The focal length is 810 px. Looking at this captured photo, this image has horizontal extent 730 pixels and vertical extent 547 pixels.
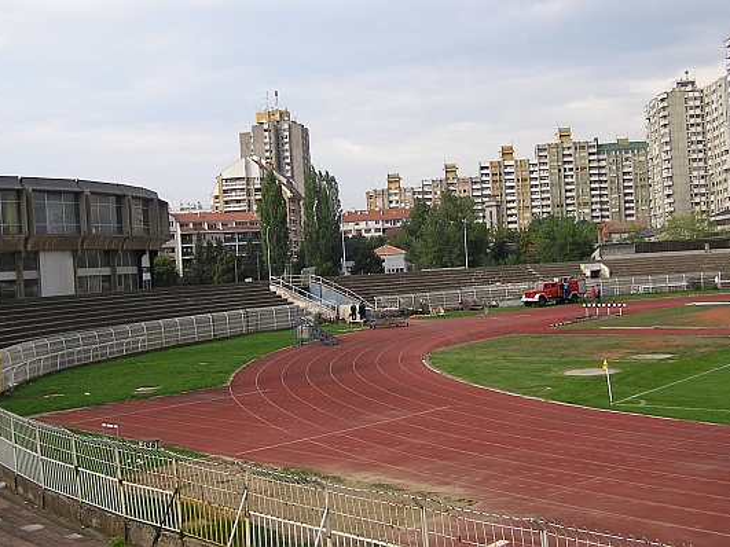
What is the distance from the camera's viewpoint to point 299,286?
58.3 meters

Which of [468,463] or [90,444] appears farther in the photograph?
[468,463]

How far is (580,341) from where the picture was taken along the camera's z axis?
34.6m

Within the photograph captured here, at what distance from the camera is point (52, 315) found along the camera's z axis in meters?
39.3

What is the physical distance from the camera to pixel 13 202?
42.1 m

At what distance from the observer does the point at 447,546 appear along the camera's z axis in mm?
10804

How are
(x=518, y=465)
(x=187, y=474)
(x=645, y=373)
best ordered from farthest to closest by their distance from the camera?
(x=645, y=373) > (x=518, y=465) > (x=187, y=474)

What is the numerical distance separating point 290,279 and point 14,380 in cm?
3080

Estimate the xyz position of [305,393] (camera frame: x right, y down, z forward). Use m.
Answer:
(-1.86, 3.79, 25.33)

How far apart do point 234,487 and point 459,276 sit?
55748 millimetres

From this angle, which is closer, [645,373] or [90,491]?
[90,491]

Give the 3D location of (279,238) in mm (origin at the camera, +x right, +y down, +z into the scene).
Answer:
(-7985, -3282, 75391)

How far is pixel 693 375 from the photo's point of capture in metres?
23.7

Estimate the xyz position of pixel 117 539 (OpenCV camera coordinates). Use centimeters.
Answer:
(-358, 385, 1163)

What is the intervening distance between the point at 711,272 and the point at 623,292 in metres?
7.29

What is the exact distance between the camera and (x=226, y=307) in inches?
1968

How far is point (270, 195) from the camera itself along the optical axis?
75323 mm

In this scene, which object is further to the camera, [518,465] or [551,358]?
[551,358]

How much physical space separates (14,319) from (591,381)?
86.8 feet

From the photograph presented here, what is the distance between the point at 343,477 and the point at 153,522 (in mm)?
4368

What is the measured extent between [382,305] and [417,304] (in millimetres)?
2464

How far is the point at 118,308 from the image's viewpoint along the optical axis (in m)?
43.2

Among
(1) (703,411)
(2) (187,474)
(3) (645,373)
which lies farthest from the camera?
(3) (645,373)
